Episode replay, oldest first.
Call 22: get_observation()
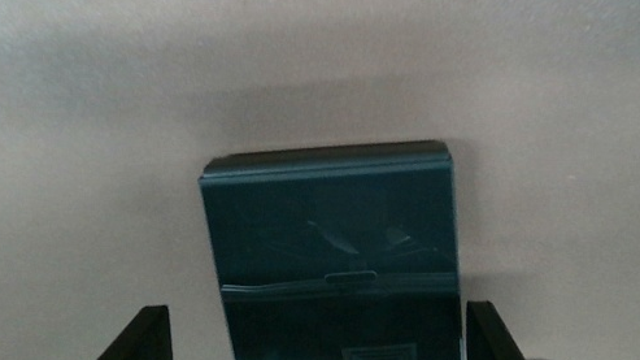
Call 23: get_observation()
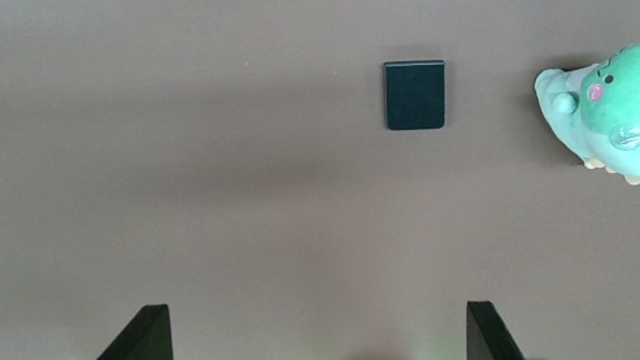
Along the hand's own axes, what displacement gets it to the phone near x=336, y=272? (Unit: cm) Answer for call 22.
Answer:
right: 0.6 cm / up: 2.2 cm / back: 1.9 cm
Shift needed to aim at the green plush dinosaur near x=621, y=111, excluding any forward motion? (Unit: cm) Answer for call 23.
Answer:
right: 25.5 cm / up: 4.3 cm
